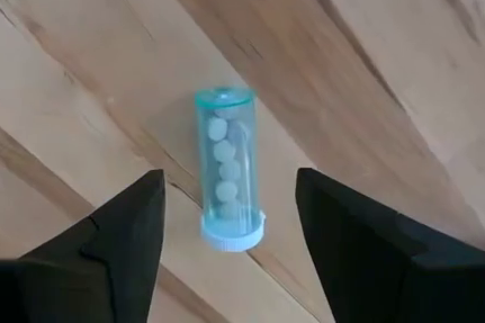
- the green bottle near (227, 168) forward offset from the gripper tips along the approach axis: 4.2 cm
